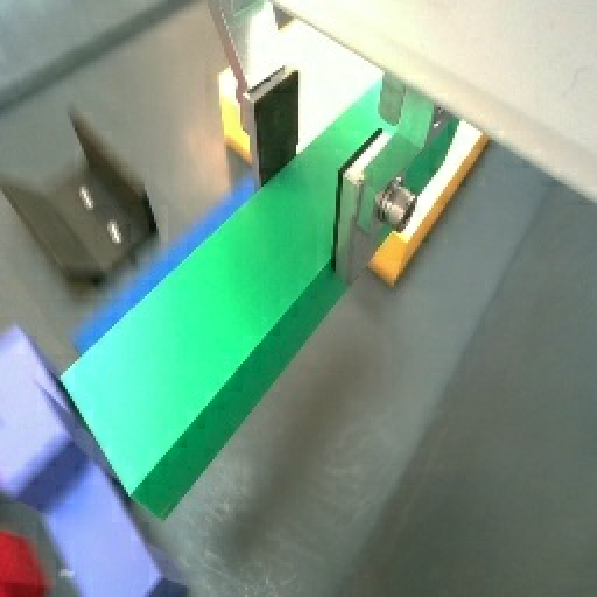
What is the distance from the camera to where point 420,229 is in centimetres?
31.9

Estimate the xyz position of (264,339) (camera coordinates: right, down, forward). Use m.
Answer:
(-0.009, 0.010, 0.117)

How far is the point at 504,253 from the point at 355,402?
0.20 metres

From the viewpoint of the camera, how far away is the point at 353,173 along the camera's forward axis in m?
0.11

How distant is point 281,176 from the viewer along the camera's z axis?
15.0cm

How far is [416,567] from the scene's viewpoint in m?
0.21

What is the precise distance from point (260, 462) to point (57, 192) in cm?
30.0

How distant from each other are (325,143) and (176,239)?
0.24 metres

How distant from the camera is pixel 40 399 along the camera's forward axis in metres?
0.18

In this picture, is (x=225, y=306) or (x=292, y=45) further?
(x=292, y=45)

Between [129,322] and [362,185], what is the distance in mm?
80

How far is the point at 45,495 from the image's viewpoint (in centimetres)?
18.3

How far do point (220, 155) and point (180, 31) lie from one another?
215 mm

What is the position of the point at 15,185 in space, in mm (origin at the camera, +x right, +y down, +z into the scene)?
(-266, -82, 347)

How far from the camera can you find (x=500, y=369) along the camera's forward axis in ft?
0.88

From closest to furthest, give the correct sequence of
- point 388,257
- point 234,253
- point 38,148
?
point 234,253 → point 388,257 → point 38,148

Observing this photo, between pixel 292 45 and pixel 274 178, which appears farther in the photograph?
pixel 292 45

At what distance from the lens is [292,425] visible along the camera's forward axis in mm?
282

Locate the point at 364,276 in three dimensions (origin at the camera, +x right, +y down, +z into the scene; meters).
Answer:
(0.069, -0.016, 0.345)

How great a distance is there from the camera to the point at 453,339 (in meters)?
0.32

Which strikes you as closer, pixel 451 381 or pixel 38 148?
pixel 451 381

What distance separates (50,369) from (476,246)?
0.38 meters

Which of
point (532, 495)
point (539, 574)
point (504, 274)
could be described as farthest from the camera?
point (504, 274)
